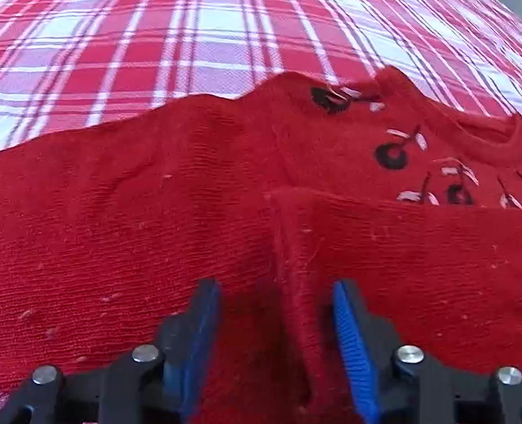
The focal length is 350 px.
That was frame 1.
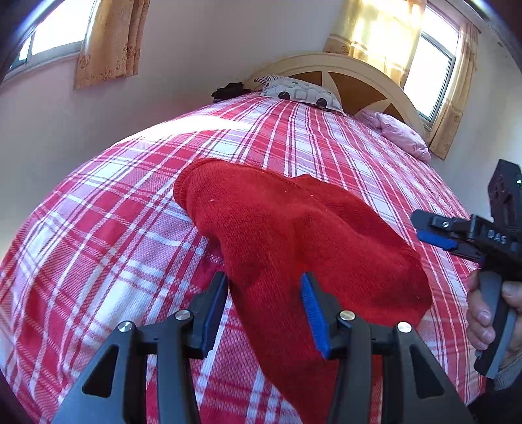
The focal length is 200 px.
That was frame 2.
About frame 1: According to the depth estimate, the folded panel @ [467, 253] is 0.150 meters from the camera.
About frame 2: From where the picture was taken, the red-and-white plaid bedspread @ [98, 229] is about 0.168 meters away.
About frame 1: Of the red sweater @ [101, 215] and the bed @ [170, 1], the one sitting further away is the bed.
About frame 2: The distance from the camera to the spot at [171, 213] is 0.214 meters.
